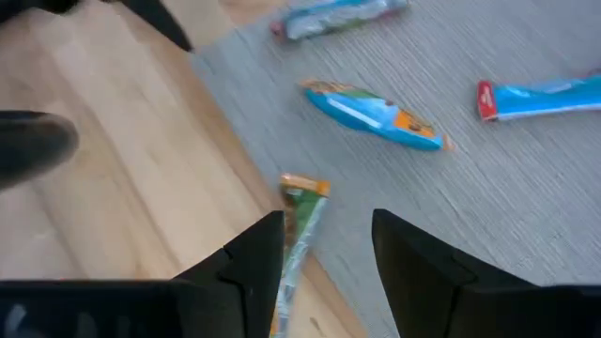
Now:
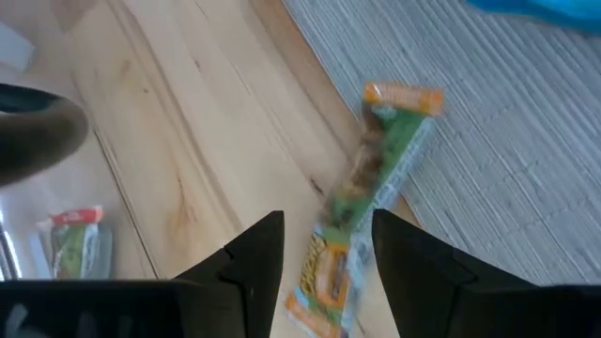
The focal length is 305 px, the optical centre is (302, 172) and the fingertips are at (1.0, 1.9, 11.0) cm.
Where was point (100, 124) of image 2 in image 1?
[54, 206]
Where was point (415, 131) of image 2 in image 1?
[315, 207]
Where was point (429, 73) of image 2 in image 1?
[324, 170]
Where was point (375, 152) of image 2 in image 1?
[291, 221]
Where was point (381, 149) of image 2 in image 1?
[295, 219]
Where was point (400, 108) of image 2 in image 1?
[304, 191]
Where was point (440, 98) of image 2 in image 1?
[329, 186]
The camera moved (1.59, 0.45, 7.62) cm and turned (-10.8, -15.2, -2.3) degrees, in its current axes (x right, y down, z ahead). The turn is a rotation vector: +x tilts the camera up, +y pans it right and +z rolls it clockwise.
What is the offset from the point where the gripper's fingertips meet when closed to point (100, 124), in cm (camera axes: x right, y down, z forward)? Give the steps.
Same point in image 1: (54, 206)
Lens distortion: small
Corrected for the turn = (54, 206) rotated by (10.8, 15.2, 2.3) degrees = (167, 140)
Disparity in x = 167 - 100 = 67 px
Pixels from centre = 167 - 302 = -135 px
Depth = (focal length × move right - pixels from centre × move ahead) / disparity = (305 × 1.59 - (-135) × 7.62) / 67 = (484.95 - (-1028.7)) / 67 = 1513.65 / 67 = 22.6 cm
Right of the camera ≈ -15.2 cm
Down from the camera ≈ -3.6 cm
Offset = (right, down, depth) - fingertips = (-15.2, -3.6, 22.6) - (1.0, 1.9, 11.0) = (-16.2, -5.5, 11.6) cm
Would the fingertips close on that exact spot? no
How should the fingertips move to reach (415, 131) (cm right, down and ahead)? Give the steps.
Same point in image 1: (315, 207)
Lens distortion: small
Corrected for the turn = (315, 207) rotated by (10.8, 15.2, 2.3) degrees = (399, 151)
Disparity in y = 151 - 131 = 20 px
Pixels from centre = 151 - 172 = -21 px
Depth = (focal length × move down - pixels from centre × move ahead) / disparity = (305 × 0.45 - (-21) × 7.62) / 20 = (137.25 - (-160.02)) / 20 = 297.27 / 20 = 14.9 cm
Right of the camera = (x - centre x) × depth / focal length = (415 - 302) × 14.9 / 305 = 5.5 cm
Down from the camera = (y - centre y) × depth / focal length = (131 - 172) × 14.9 / 305 = -2.0 cm
Offset = (right, down, depth) - fingertips = (5.5, -2.0, 14.9) - (1.0, 1.9, 11.0) = (4.5, -3.9, 3.9) cm
Would the fingertips close on that exact spot? no
